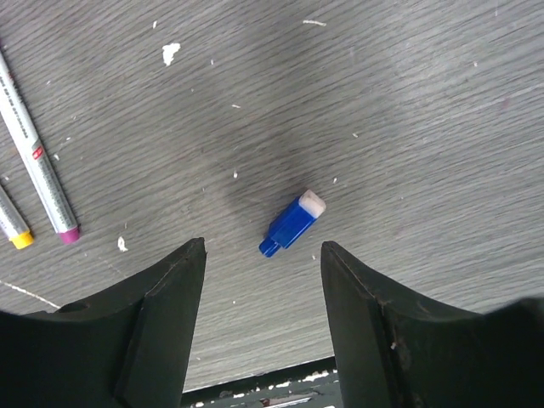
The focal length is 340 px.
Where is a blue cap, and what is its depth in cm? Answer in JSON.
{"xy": [304, 210], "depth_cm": 15.9}
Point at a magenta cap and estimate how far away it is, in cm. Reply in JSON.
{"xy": [69, 237], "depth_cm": 18.0}
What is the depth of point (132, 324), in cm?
7.2
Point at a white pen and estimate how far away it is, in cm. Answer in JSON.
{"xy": [14, 110], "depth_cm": 15.7}
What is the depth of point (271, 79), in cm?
15.0
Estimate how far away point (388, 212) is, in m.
0.168
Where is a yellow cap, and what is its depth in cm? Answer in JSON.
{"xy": [21, 241], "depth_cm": 18.5}
